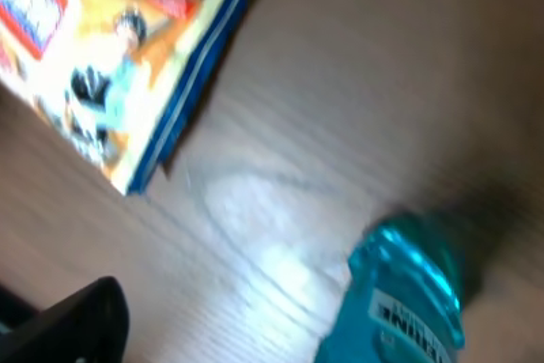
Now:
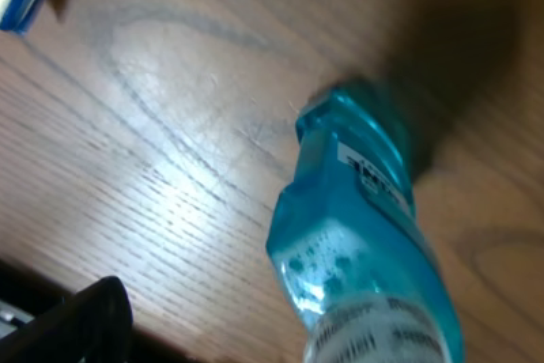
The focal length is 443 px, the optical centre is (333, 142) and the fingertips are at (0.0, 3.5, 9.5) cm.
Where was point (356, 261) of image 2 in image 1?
out of view
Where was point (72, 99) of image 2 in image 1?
[177, 239]
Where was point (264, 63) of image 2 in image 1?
[323, 203]
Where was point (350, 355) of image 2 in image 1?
out of view
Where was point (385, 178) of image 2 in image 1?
[417, 319]
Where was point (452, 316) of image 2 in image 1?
out of view
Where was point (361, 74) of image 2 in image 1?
[406, 208]
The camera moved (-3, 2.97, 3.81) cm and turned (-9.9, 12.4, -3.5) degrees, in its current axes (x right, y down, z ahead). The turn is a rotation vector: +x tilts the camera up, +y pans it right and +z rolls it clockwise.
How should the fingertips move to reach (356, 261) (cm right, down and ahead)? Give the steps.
Same point in image 1: out of view, so can't triangulate
Depth by eye ≈ 10.9 cm
Right of the camera = (x − centre x) × depth / focal length = (356 − 333) × 10.9 / 443 = 0.6 cm
Down from the camera = (y − centre y) × depth / focal length = (261 − 142) × 10.9 / 443 = 2.9 cm
From the fingertips = (right, down, depth) − fingertips = (0.6, 2.9, 10.9) − (0.0, 3.5, 9.5) = (0.6, -0.6, 1.4) cm
Between the fingers? no
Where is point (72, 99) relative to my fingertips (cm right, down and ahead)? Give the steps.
Same point in image 1: (177, 239)
Lens distortion: small
With the camera's turn undone = (177, 239) rotated by (9.9, -12.4, 3.5) degrees = (59, 153)
Shift in y = 153 − 99 = 54 px
Pixels from centre = 153 − 142 = 11 px
Depth = (focal length × move down − pixels from centre × move ahead) / shift = (443 × 2.97 − 11 × 3.81) / 54 = (1315.71 − 41.91) / 54 = 1273.8 / 54 = 23.6 cm
Right of the camera = (x − centre x) × depth / focal length = (72 − 333) × 23.6 / 443 = -13.9 cm
Down from the camera = (y − centre y) × depth / focal length = (99 − 142) × 23.6 / 443 = -2.3 cm
From the fingertips = (right, down, depth) − fingertips = (-13.9, -2.3, 23.6) − (0.0, 3.5, 9.5) = (-13.9, -5.8, 14.1) cm
Between the fingers? no
